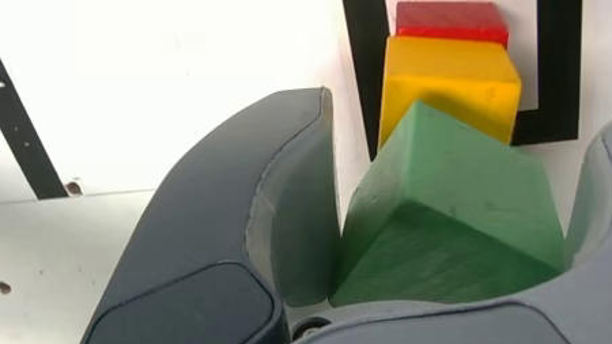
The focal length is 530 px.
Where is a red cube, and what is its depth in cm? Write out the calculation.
Location: (452, 19)
Opposite edges: (396, 13), (507, 25)
Apparent size = √((507 − 396)² + (25 − 13)²) = 112 px
Actual size ≈ 4.3 cm
Distance = focal length × actual size ÷ apparent size = 530 × 4.3 ÷ 112 = 20.3 cm
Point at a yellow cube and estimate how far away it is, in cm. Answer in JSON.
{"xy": [452, 87], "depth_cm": 15.8}
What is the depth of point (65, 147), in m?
0.278
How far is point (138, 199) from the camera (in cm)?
28.9
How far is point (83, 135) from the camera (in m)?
0.273
